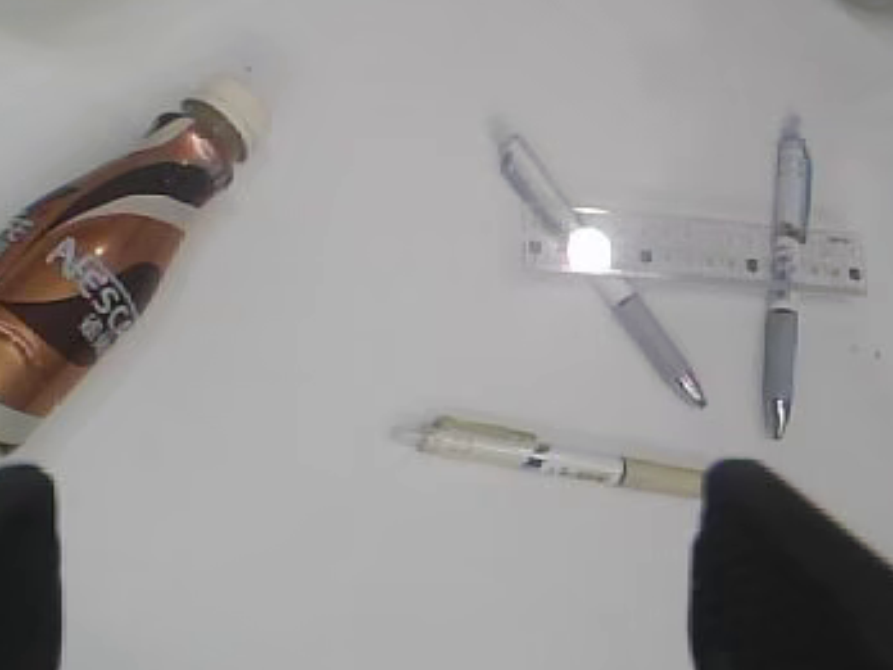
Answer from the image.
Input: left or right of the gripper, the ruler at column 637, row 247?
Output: From what I can see, right.
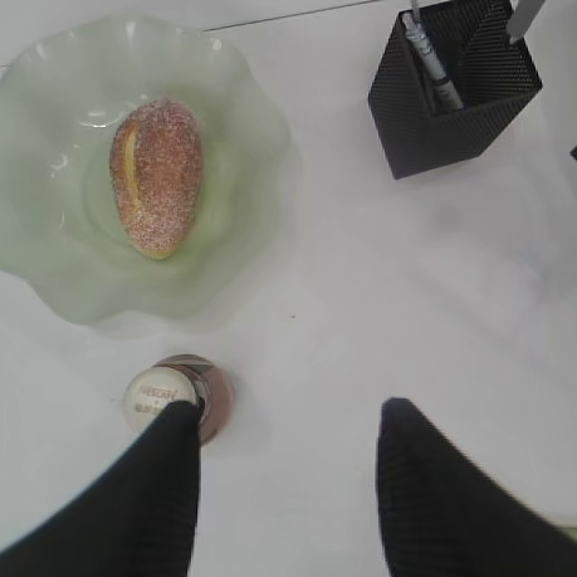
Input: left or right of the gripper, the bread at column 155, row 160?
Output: From what I can see, left.
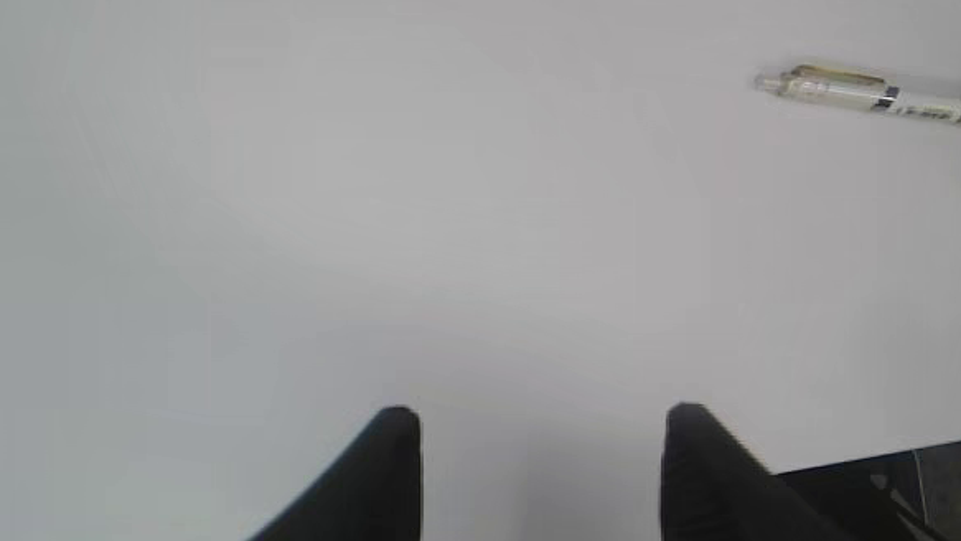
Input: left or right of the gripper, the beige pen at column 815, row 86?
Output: From what I can see, right.
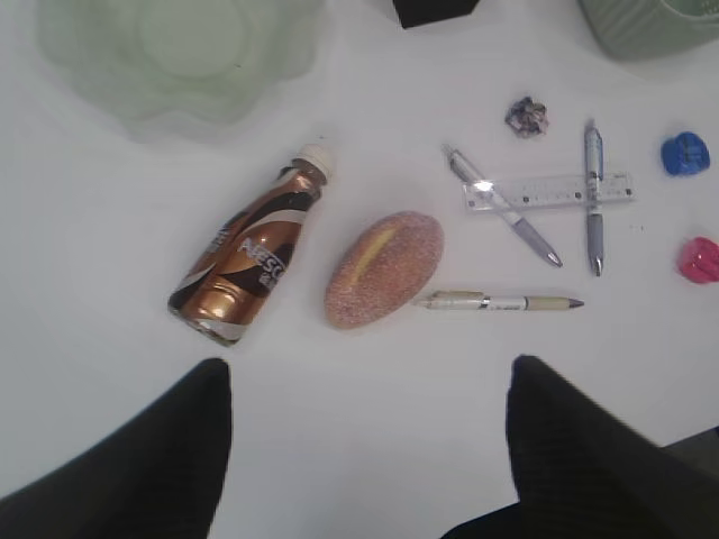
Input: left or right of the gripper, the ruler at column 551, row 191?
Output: From what I can see, right.
